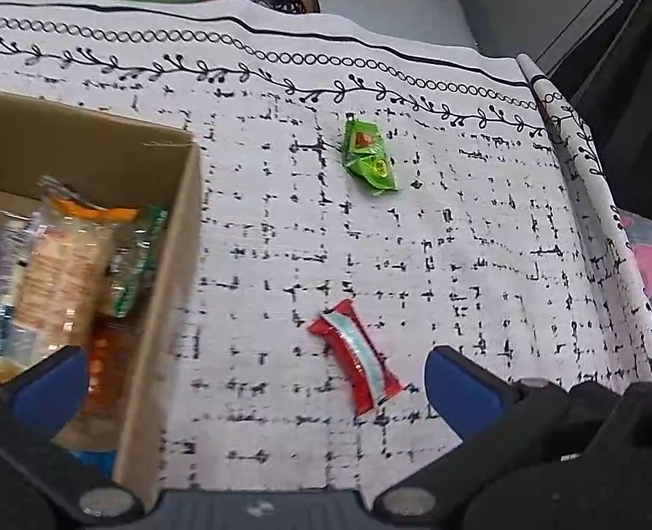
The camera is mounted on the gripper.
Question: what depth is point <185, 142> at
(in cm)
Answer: About 23.8 cm from the camera.

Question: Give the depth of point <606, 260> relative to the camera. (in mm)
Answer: About 406 mm.

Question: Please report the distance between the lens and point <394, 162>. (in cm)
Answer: About 39.0 cm from the camera.

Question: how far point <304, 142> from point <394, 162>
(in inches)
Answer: Roughly 2.8 in in a straight line.

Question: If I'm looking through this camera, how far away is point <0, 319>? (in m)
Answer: It's about 0.217 m away.

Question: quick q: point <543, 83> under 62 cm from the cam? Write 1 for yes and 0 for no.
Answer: 1

